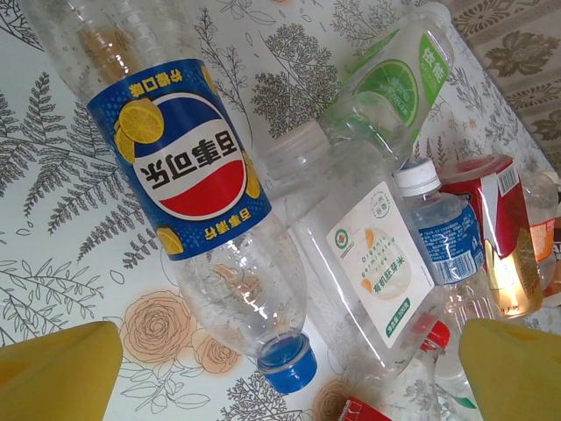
In the camera view, does sliding the green label at pixel (394,87) away from the red-labelled bottle at pixel (492,197) mean moving it right or left? Left
Sweeping your eyes across from the right edge, would the red-labelled bottle at pixel (492,197) be seen before or after the midpoint? Before
Which way does the white label at pixel (377,263) travel if it's shoved inward, toward the photo's middle, left or right? Left
To spot the green label at pixel (394,87) near the end of an edge-to-edge sweep of the photo, should the sweep begin at the right or left edge? Left
